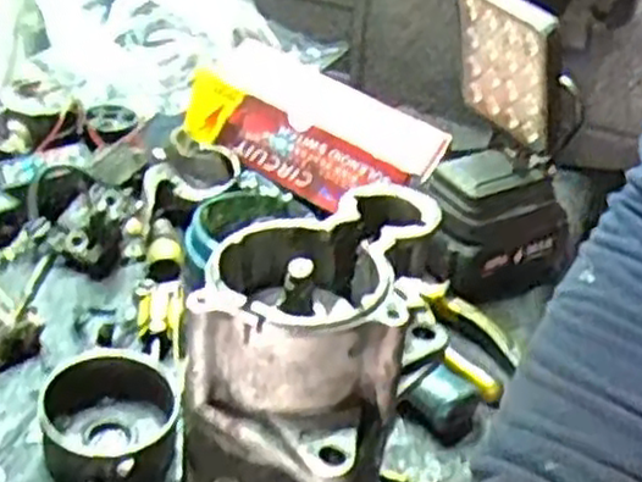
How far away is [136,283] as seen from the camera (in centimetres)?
68.3

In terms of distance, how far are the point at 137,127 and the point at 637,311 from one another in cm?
58.6

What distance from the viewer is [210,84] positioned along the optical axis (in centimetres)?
74.3

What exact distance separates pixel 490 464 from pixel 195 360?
155mm

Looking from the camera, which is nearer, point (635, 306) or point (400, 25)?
point (635, 306)

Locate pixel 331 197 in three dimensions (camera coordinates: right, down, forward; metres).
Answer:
(0.008, -0.035, 0.728)

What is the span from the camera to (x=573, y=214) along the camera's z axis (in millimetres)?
858

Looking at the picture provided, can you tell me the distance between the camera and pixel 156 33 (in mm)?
924

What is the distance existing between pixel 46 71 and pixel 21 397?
40.0 cm

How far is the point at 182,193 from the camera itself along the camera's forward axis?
2.395ft

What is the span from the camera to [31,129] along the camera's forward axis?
0.782 m

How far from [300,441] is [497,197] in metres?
0.333

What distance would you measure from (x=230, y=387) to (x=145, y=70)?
51.6 cm

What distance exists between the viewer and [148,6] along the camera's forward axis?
0.906 m

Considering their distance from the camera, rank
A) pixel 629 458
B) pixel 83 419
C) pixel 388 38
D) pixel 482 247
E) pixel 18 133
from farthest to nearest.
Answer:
1. pixel 388 38
2. pixel 18 133
3. pixel 482 247
4. pixel 83 419
5. pixel 629 458

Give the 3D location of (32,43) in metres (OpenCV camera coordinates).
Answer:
(-0.273, -0.187, 0.860)

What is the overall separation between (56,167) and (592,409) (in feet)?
1.740

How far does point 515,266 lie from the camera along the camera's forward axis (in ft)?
2.363

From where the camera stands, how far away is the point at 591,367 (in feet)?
1.053

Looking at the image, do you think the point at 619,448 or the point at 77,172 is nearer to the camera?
the point at 619,448

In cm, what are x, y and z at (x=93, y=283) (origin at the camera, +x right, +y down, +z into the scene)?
(-17.2, 3.2, 67.8)

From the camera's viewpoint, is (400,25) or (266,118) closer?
(266,118)

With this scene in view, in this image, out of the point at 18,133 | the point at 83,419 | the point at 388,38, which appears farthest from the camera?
the point at 388,38
